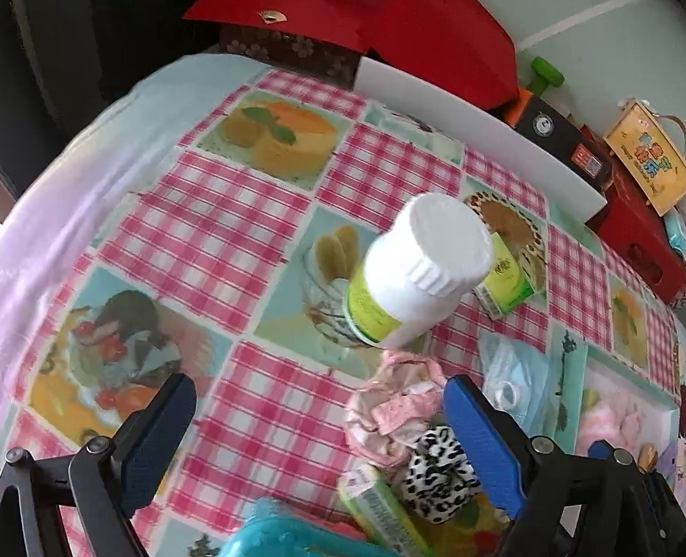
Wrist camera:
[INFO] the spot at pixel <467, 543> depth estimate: 161 millimetres
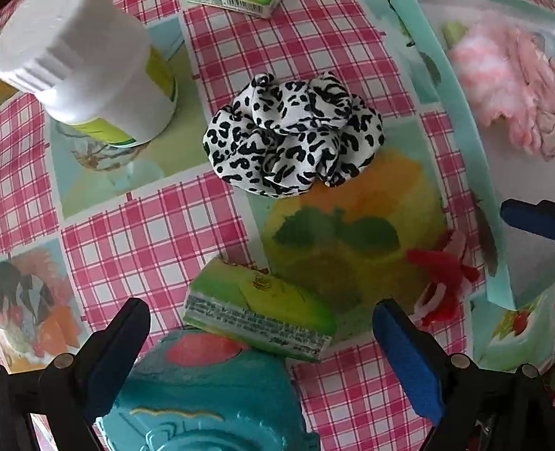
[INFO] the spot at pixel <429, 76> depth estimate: 150 millimetres
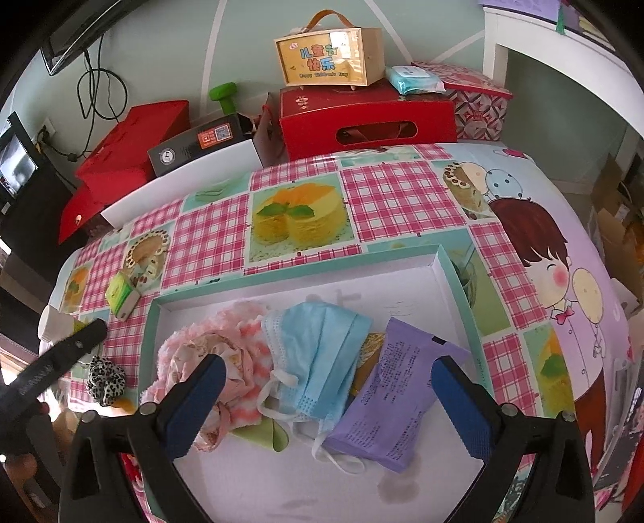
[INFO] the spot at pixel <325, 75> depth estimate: 363 millimetres
